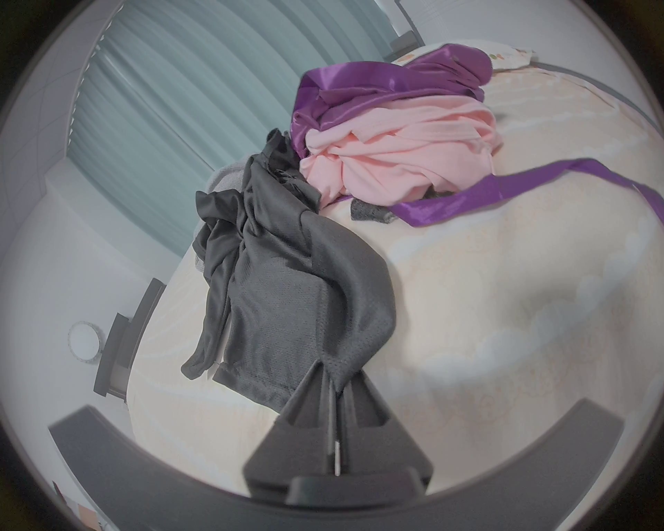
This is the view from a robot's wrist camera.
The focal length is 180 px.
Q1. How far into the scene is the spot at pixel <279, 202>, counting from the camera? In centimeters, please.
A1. around 15.6cm

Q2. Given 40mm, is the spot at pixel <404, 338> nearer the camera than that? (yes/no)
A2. no

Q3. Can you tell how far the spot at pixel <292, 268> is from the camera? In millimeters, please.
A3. around 126mm

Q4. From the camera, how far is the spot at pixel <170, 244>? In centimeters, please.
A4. around 195.1cm

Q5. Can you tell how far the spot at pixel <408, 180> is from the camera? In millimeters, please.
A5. around 108mm

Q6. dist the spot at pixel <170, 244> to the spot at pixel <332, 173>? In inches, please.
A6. around 112.7in

